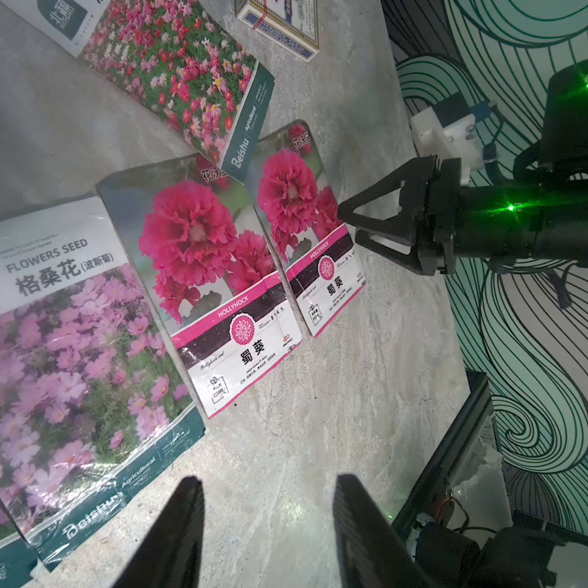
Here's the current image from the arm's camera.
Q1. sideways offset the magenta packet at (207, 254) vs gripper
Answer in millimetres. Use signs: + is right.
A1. -47

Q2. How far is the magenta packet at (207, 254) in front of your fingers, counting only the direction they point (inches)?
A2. 7.1

